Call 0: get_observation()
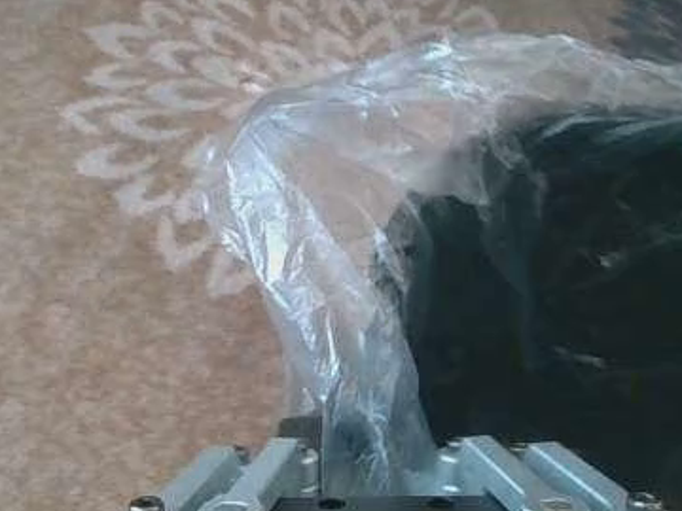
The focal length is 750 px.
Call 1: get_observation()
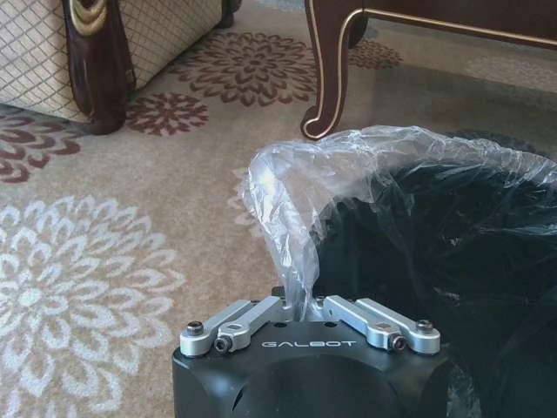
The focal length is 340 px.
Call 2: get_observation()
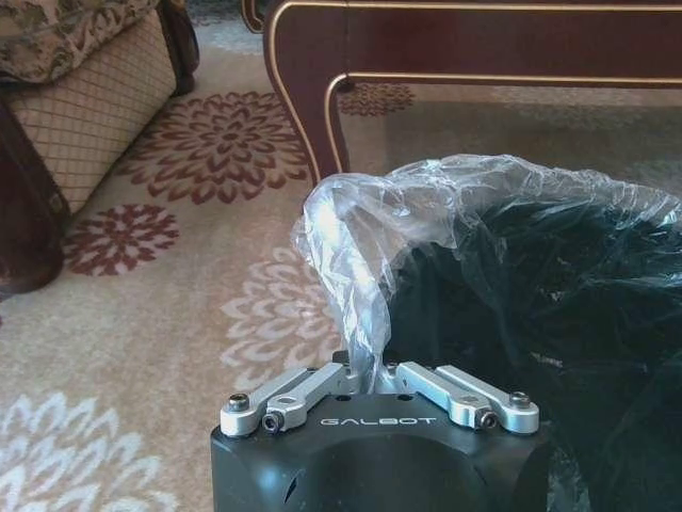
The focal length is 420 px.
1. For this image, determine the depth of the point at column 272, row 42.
Estimated at 60.9 cm.
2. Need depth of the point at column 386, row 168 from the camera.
Approximately 104.0 cm.
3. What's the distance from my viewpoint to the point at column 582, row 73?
Its depth is about 61.2 cm.
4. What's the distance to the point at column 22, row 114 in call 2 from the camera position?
68.9 cm, roughly.
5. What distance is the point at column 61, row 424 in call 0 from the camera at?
42.5 cm, roughly.
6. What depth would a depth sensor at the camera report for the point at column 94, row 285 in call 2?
Around 76.2 cm.
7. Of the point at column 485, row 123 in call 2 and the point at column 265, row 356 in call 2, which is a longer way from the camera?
Probably the point at column 485, row 123 in call 2.
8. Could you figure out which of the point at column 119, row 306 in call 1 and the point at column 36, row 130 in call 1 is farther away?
Probably the point at column 36, row 130 in call 1.
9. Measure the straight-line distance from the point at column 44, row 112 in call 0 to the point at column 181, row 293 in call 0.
Roughly 19.4 cm in a straight line.
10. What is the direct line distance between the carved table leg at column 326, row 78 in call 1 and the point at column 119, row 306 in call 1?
~64.4 cm
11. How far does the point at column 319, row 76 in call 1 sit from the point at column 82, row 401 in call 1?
approx 76.0 cm
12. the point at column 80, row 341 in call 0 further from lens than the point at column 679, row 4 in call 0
no
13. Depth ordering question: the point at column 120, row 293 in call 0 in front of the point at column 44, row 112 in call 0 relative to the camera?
yes
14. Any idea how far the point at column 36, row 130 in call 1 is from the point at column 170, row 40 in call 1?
They're about 45.2 cm apart.
